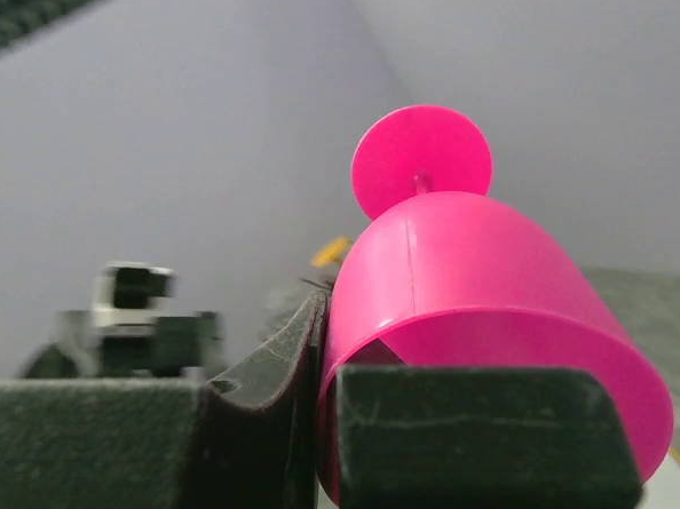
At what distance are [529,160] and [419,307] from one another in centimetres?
82.1

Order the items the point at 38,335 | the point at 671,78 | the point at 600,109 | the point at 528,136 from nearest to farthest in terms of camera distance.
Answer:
the point at 671,78 < the point at 600,109 < the point at 38,335 < the point at 528,136

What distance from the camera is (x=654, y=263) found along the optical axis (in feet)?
2.478

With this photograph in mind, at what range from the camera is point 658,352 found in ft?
2.069

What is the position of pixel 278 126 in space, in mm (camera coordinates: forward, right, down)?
(812, -110, -231)

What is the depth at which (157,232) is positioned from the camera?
2.449 feet

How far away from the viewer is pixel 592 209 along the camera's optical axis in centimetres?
78.0

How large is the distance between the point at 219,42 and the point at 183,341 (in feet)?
1.874

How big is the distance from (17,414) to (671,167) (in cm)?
77.3

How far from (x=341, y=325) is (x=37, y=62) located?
2.515 feet

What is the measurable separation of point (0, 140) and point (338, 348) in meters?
0.764

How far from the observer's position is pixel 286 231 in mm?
838

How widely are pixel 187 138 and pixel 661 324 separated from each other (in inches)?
31.74

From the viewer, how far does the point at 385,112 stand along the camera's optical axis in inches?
35.45

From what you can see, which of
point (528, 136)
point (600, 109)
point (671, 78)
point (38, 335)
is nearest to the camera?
point (671, 78)

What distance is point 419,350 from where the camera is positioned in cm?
15.2

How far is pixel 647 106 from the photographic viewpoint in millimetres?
582

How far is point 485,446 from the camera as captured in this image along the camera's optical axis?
0.031 meters

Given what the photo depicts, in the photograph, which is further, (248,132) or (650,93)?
(248,132)

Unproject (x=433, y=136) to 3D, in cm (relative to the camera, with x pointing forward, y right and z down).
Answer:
(22.2, 4.6, -5.9)

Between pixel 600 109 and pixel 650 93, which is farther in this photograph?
pixel 600 109

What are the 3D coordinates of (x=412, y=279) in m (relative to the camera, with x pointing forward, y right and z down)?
(0.097, 0.016, 0.005)

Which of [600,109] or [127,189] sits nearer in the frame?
[600,109]
